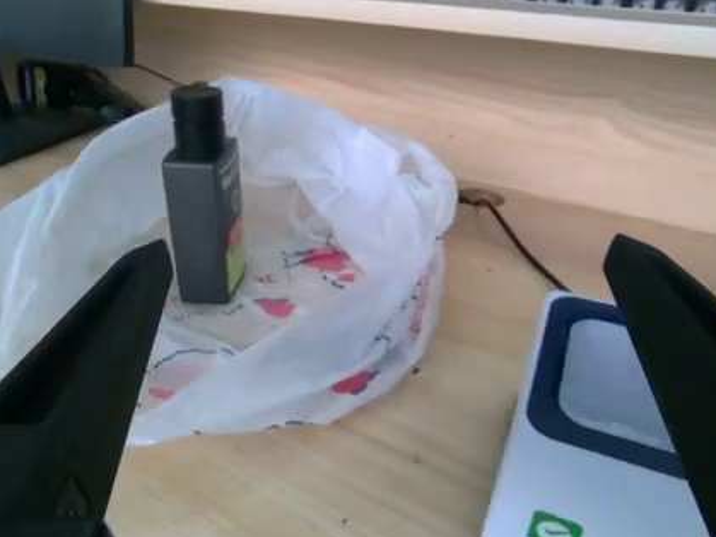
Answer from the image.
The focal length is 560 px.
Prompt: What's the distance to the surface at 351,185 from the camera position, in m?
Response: 0.47 meters.

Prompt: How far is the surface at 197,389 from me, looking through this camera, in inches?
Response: 10 inches from the camera.

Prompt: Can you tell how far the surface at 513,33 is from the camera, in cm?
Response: Roughly 44 centimeters from the viewpoint.

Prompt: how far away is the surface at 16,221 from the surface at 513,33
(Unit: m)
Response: approx 0.38 meters

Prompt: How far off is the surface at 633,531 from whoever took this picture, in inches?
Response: Depth: 7 inches.

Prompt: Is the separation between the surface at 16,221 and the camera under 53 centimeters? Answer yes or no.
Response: Yes.

